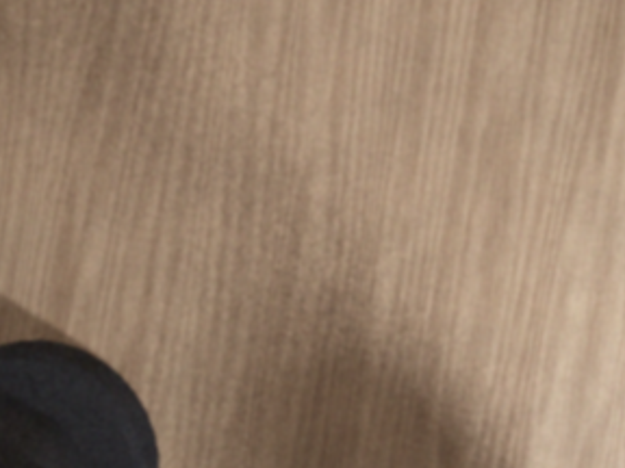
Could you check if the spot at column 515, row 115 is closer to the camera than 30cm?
No.
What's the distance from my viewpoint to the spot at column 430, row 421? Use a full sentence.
Looking through the camera, the spot at column 430, row 421 is about 52cm away.
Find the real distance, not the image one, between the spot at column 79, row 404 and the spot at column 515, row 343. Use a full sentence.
The direct distance between the spot at column 79, row 404 and the spot at column 515, row 343 works out to 20cm.
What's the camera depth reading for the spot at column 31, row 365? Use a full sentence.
From the lens, the spot at column 31, row 365 is about 50cm away.
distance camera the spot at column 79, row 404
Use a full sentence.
Measured from the camera, the spot at column 79, row 404 is 50cm away.
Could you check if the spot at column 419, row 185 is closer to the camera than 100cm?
Yes.
